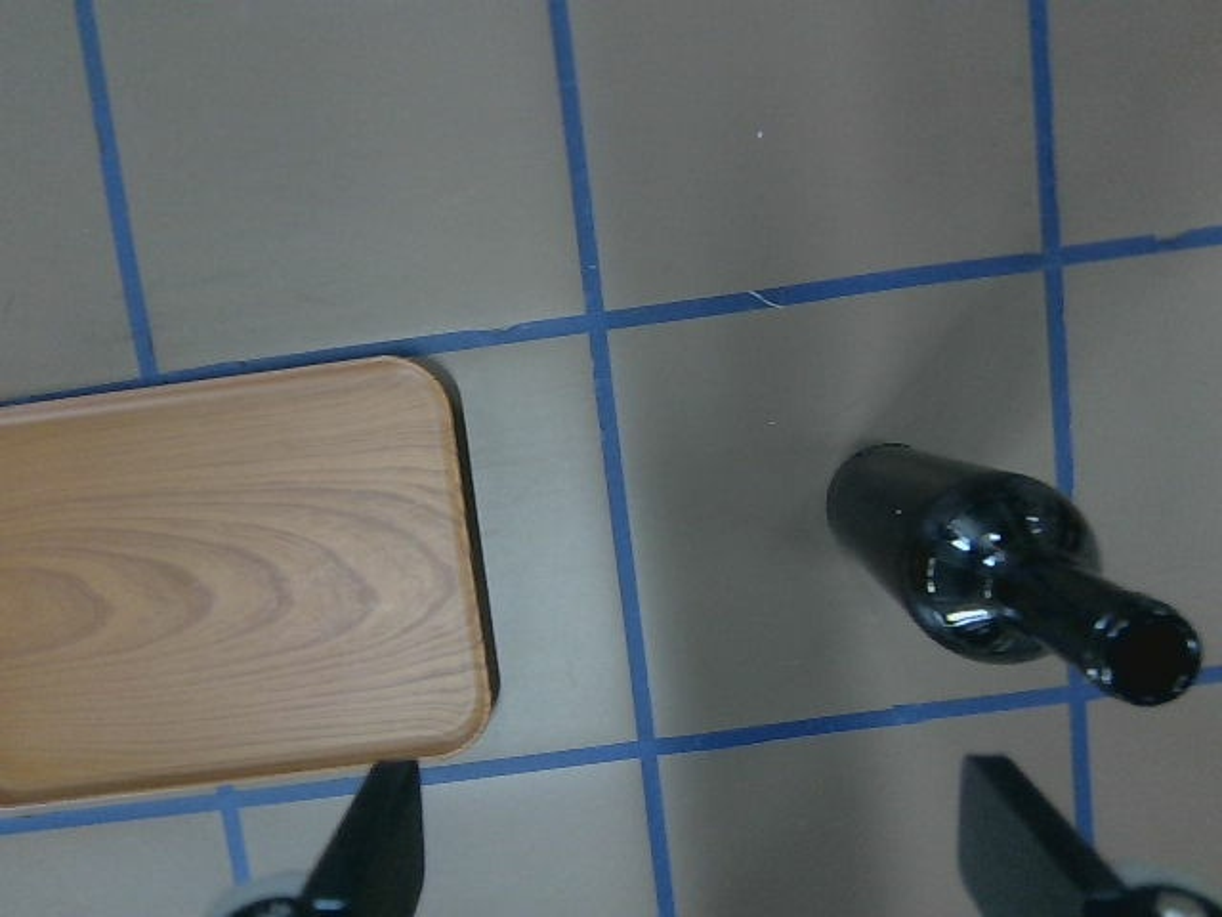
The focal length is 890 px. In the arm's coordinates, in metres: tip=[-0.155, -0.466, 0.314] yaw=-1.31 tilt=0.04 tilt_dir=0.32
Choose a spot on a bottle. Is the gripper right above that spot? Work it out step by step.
Bottle: pixel (986, 554)
Going straight down, the gripper lands at: (645, 521)
Offset right in the picture ≈ 0.118 m
Offset up in the picture ≈ 0.009 m (measured parallel to the ground, though from here the point appears below the landing spot)
Picture right, in the arm's axes = (cos(yaw), sin(yaw)) = (cos(-1.31), sin(-1.31)) = (0.258, -0.966)
Picture up, in the arm's axes = (-sin(yaw), cos(yaw)) = (0.966, 0.258)
Move = offset right × picture right + offset up × picture up = 0.118 × (0.258, -0.966) + 0.009 × (0.966, 0.258) = (0.039, -0.112) m
New position = tip + move = (-0.155, -0.466) + (0.039, -0.112) = (-0.116, -0.578) m
Distance to move = √(0.039² + (-0.112)²) = 0.119 m
Lined up (within 0.02 m)? 0.119 ≥ 0.02, so no
